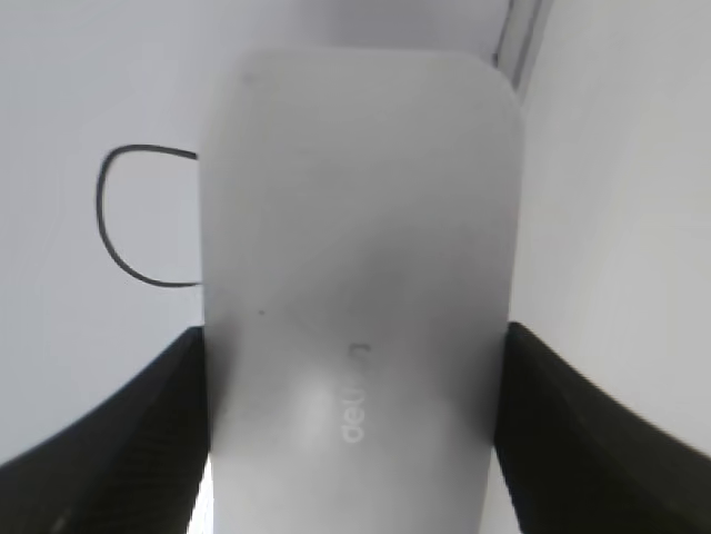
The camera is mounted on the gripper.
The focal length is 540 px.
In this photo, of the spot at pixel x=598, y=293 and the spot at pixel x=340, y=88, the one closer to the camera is the spot at pixel x=340, y=88.
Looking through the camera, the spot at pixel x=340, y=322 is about 104mm away.
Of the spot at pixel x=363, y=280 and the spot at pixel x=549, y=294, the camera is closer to the spot at pixel x=363, y=280.
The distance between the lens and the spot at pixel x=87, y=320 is 252mm.
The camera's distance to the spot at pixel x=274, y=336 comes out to 104mm.
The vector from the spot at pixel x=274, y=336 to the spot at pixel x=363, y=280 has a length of 20mm.
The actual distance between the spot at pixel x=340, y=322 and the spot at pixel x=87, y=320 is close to 192mm.
